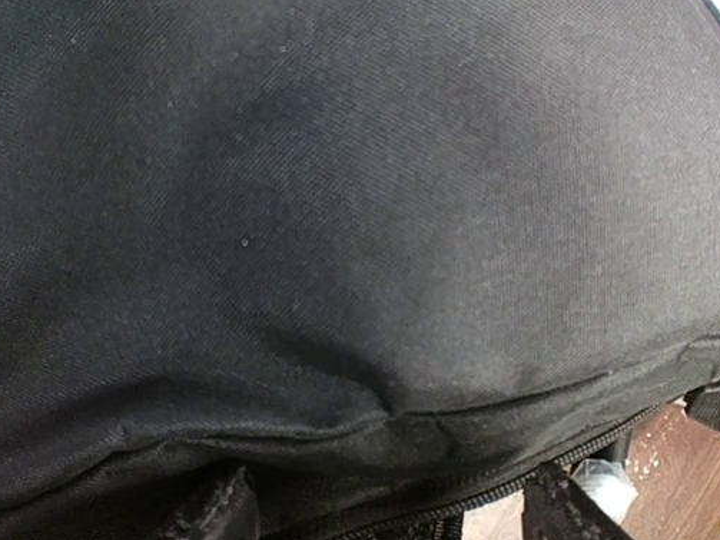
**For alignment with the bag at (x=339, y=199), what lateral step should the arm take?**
Left: 0.9 centimetres

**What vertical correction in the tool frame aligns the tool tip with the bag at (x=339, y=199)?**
Up: 6.0 centimetres

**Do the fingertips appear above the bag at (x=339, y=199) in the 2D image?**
No

